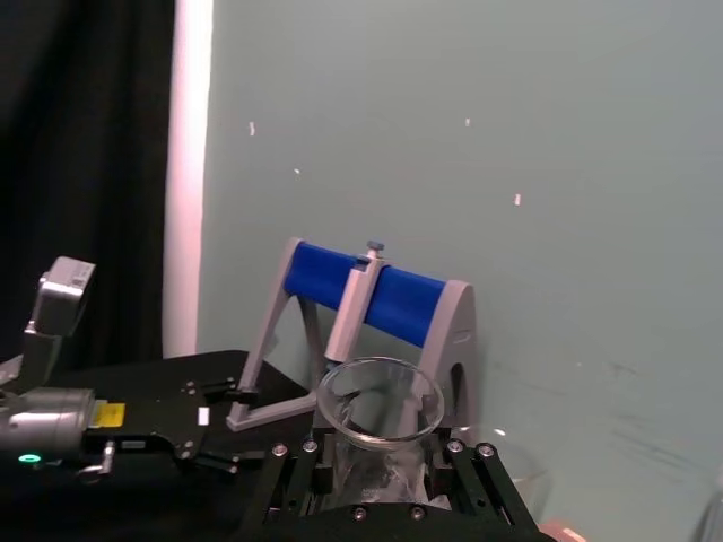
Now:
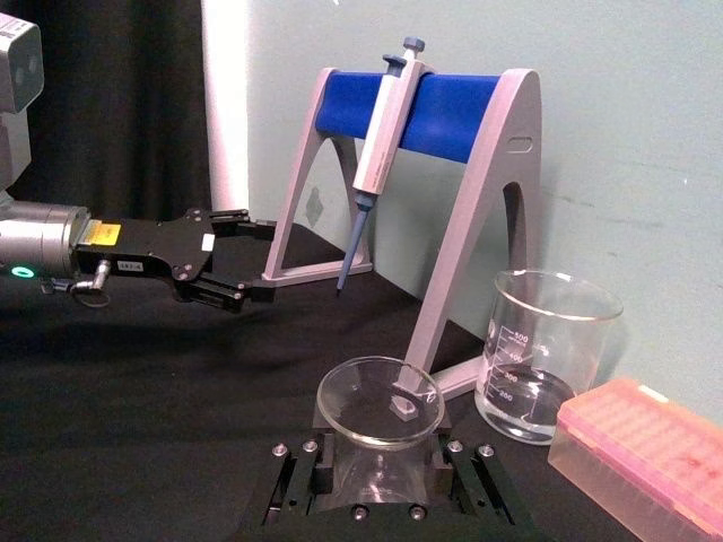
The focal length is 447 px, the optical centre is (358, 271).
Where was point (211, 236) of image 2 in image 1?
[205, 409]
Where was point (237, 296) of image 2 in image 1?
[234, 470]
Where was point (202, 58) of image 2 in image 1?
[164, 195]
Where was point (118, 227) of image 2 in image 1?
[122, 407]
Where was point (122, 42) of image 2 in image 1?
[90, 182]
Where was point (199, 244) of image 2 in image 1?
[195, 418]
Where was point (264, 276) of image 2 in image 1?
[230, 419]
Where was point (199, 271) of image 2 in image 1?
[199, 447]
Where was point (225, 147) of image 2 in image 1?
[178, 273]
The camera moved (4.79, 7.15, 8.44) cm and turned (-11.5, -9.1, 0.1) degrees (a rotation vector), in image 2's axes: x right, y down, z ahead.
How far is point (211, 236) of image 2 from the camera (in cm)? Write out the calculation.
In image 1: (205, 409)
Lens distortion: small
Without the rotation = (205, 409) rotated by (11.5, 9.1, -0.1) degrees = (285, 312)
Disparity in y = 312 - 236 = 76 px
Pixels from centre = 312 - 271 = 41 px
Depth = (focal length * move down - pixels from centre * move ahead) / disparity = (447 * 7.15 - 41 * 8.44) / 76 = (3196.05 - 346.04) / 76 = 2850.01 / 76 = 37.5 cm
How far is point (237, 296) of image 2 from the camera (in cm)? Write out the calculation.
In image 1: (234, 470)
Lens distortion: small
Without the rotation = (234, 470) rotated by (11.5, 9.1, -0.1) degrees = (314, 366)
Disparity in x = 314 - 237 = 77 px
Pixels from centre = 314 - 358 = -44 px
Depth = (focal length * move right - pixels from centre * move ahead) / disparity = (447 * 4.79 - (-44) * 8.44) / 77 = (2141.13 - (-371.36)) / 77 = 2512.49 / 77 = 32.6 cm
